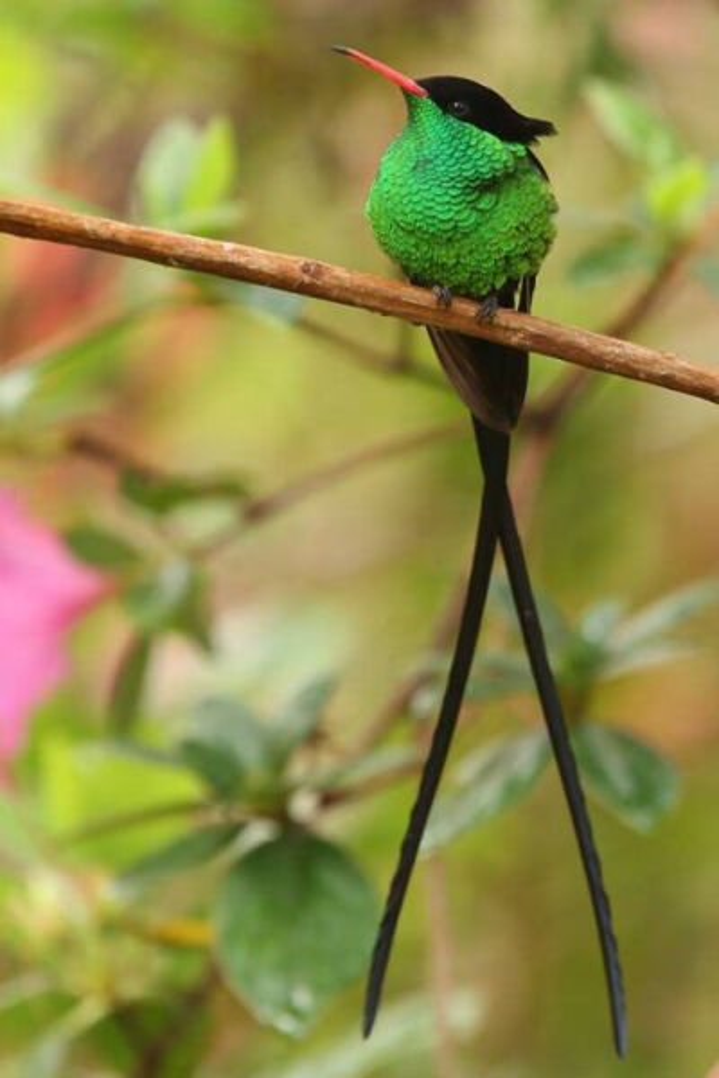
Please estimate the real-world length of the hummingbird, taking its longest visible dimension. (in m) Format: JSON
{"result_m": 0.208}
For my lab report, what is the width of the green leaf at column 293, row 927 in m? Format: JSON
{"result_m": 0.038}
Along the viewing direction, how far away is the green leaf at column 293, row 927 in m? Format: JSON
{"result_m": 0.725}
